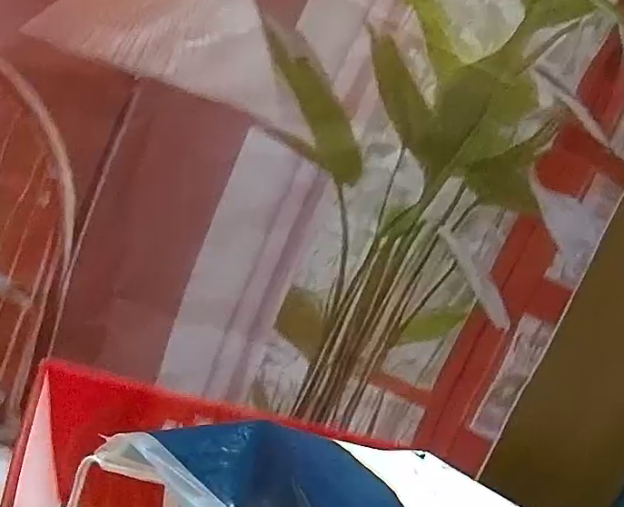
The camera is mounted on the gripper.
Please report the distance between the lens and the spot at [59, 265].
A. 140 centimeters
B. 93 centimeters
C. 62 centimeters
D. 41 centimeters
C
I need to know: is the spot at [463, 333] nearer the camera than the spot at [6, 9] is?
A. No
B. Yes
A
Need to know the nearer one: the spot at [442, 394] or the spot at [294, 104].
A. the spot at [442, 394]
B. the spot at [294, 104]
B
